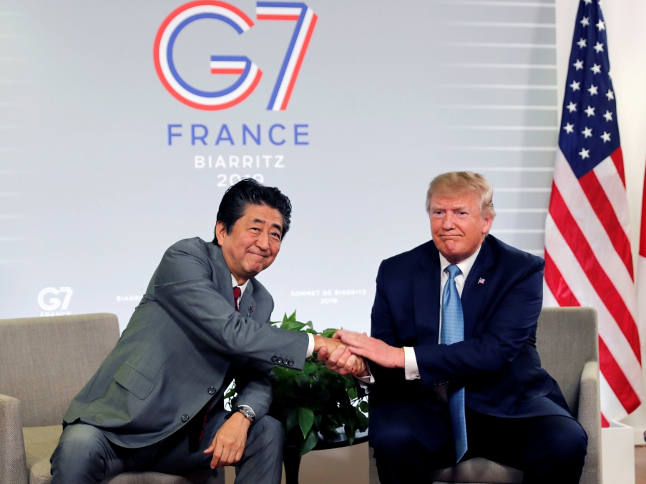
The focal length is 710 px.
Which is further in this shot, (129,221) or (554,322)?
(129,221)

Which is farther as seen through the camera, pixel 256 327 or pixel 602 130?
pixel 602 130

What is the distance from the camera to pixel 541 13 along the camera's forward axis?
4.32 metres

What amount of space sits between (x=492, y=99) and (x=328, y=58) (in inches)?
40.5

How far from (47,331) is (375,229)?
6.50 ft

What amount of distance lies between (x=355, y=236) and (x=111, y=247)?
4.62 ft

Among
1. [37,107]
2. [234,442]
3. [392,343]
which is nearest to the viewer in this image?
[234,442]

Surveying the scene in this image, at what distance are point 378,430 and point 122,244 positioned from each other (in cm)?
214

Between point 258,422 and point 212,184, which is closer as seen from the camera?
point 258,422

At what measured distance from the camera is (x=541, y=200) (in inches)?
170

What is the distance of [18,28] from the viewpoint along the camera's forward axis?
386 cm

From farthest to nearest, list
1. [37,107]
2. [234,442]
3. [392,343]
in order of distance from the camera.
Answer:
[37,107] > [392,343] > [234,442]

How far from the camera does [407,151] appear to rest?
423 cm

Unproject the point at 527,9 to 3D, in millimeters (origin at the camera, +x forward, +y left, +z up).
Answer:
(4311, -1241, 1410)

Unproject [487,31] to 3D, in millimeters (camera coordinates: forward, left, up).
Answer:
(4272, -990, 1265)

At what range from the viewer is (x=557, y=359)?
3027 mm

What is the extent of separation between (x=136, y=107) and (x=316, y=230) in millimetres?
1238

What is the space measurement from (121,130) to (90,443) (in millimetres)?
2249

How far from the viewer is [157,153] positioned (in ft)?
13.1

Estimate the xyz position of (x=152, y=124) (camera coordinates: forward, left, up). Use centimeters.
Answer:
(399, 97, 67)

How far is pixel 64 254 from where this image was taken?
12.9 feet

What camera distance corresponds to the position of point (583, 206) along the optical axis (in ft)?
13.6

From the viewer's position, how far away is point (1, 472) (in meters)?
2.20
